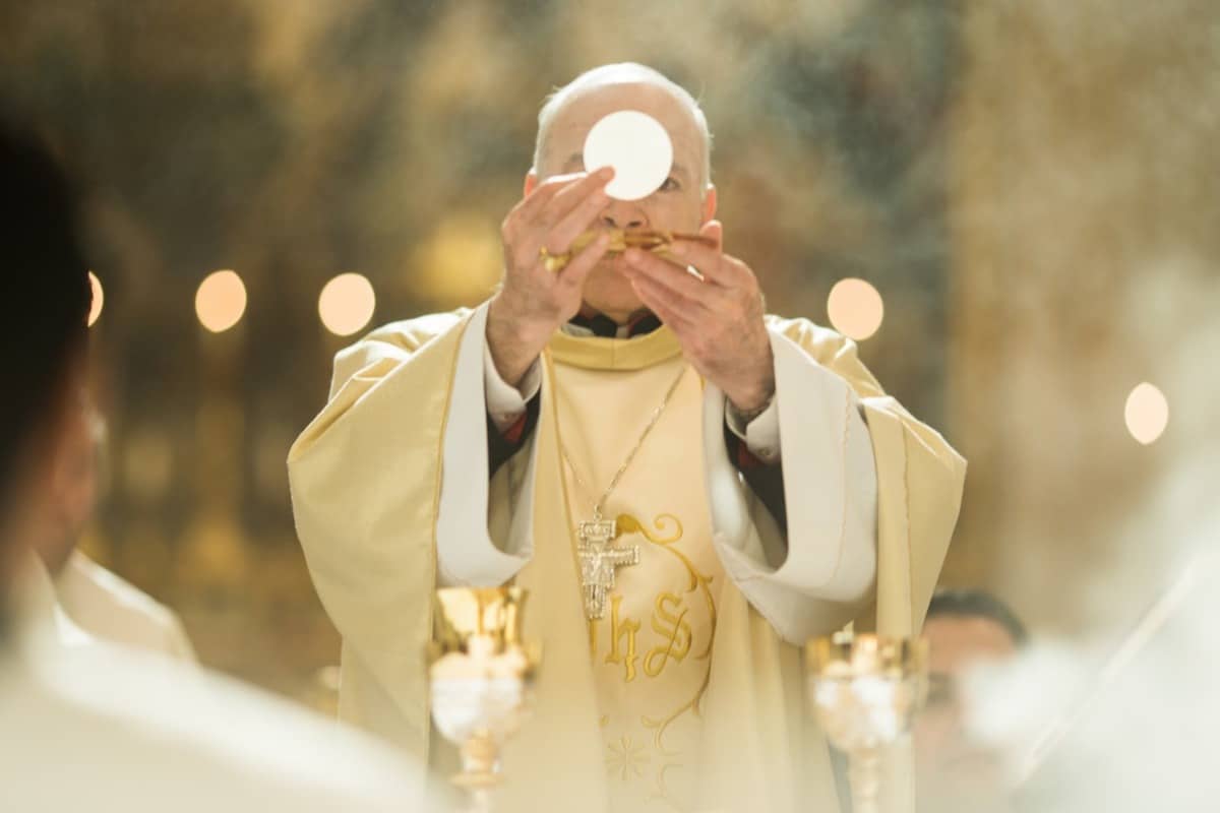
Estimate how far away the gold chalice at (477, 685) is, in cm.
828.0
